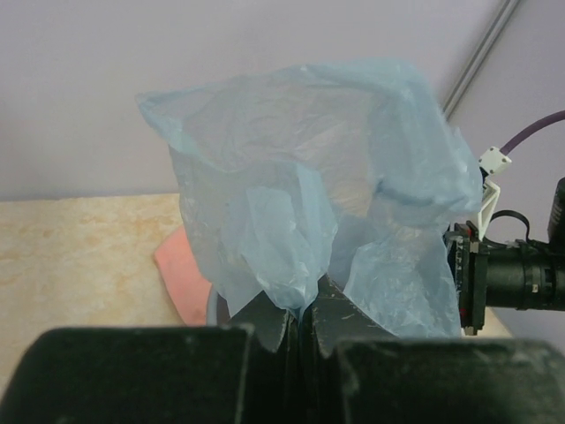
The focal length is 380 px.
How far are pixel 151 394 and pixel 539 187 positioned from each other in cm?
95.0

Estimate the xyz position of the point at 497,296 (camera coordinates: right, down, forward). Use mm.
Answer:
(189, 74, 324)

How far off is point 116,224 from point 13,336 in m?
0.249

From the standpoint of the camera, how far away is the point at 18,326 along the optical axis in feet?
1.833

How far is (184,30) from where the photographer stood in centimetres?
62.8

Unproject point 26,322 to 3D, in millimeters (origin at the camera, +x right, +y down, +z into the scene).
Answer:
(-368, 160, 565)

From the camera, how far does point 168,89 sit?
0.688 metres

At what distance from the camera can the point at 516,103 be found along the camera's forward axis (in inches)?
32.35

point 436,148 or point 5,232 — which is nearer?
point 436,148

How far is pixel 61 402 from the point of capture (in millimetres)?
32

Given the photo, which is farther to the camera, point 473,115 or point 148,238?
point 473,115

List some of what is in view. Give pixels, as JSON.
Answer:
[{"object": "bag", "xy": [312, 177]}]

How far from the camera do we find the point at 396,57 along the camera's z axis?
2.688 ft

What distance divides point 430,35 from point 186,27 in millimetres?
518

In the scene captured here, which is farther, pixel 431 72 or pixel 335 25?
pixel 431 72

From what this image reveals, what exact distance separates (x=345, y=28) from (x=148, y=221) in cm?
53.6

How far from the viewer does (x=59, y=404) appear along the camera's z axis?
0.032 meters

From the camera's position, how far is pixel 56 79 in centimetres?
61.2
